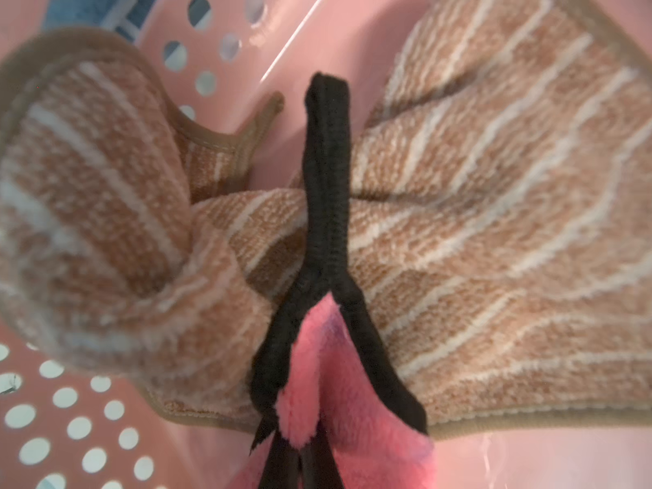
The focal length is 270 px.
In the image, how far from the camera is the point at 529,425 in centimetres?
8.4

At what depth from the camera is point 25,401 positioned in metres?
0.101

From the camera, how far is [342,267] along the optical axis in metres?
0.077

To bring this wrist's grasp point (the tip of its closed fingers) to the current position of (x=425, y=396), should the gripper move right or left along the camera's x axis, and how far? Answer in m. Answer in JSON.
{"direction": "right", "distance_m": 0.040}

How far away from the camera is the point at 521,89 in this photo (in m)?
0.068

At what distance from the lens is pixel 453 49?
72 mm

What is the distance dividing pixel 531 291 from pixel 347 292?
4.6cm

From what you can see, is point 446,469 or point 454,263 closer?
point 454,263

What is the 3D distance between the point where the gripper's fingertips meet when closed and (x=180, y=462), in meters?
0.091

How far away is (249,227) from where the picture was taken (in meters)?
0.084

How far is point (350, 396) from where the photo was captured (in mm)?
77

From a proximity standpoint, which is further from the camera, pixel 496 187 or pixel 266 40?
pixel 266 40

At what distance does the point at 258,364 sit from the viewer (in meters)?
0.076

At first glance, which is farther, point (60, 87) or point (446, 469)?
point (446, 469)

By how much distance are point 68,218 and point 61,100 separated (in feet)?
0.072

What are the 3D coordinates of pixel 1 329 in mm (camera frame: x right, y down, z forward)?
(-141, 34, 105)

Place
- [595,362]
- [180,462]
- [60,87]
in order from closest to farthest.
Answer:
1. [60,87]
2. [595,362]
3. [180,462]

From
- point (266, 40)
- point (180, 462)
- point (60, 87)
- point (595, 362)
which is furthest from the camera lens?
point (180, 462)

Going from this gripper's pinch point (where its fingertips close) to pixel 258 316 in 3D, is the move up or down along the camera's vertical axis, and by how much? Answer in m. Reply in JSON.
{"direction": "up", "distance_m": 0.034}

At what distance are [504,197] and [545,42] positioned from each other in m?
0.035

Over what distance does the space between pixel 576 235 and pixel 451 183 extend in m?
0.028

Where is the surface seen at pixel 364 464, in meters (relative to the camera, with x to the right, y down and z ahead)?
(0.010, 0.058, 0.076)

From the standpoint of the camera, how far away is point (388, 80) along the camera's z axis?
8.0 centimetres

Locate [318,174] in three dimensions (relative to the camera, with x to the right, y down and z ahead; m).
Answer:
(-0.002, -0.017, 0.074)

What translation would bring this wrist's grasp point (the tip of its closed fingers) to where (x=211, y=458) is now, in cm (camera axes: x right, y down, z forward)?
(-4.8, 4.5, 3.4)

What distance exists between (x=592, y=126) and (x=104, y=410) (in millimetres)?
200

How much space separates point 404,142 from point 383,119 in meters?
0.014
